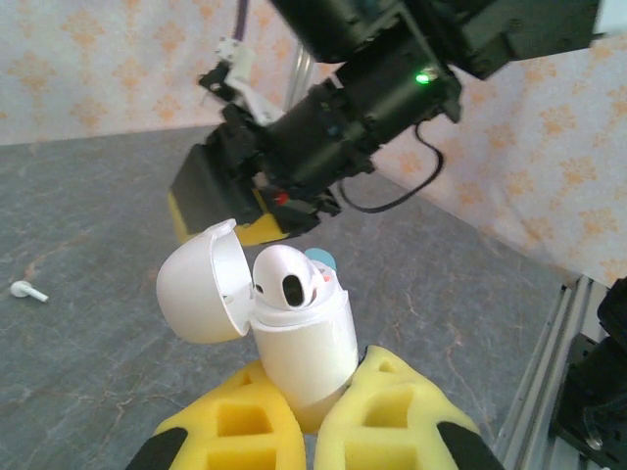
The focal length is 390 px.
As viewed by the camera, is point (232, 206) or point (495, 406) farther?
point (495, 406)

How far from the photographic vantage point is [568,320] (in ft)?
1.830

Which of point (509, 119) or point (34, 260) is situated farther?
point (509, 119)

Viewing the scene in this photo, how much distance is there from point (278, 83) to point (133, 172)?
48.0 centimetres

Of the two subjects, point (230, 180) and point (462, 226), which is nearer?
point (230, 180)

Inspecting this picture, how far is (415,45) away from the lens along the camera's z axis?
20.5 centimetres

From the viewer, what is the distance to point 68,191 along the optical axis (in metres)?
0.498

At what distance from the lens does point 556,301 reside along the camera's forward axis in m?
0.595

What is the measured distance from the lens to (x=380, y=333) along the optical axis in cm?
43.5

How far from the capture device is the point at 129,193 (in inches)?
20.89

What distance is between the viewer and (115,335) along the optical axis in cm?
34.4

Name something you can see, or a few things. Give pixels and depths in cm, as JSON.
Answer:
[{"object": "seated white earbud", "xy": [289, 283], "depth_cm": 7.2}, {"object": "lid", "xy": [201, 283], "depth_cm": 6.9}]

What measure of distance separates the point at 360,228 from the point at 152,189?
0.319m

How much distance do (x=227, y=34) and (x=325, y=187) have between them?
64.3 cm

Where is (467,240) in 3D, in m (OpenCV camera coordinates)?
(0.284, 0.008, 0.686)

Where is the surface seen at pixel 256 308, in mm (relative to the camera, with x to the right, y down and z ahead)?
(-10, 14, 73)

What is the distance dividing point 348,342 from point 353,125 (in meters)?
0.174

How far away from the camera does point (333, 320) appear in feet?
0.235
